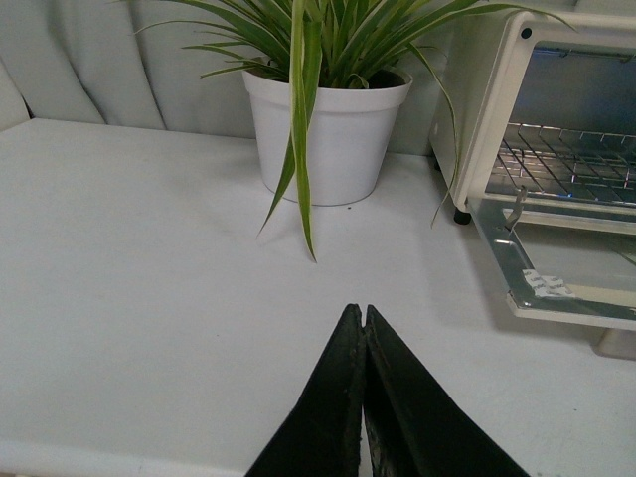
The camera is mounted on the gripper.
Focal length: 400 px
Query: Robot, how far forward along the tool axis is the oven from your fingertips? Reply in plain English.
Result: The approach-axis offset between the TCP and the oven is 285 millimetres.
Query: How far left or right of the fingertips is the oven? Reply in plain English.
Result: To line the gripper up with the oven, it needs to move 240 millimetres to the right.
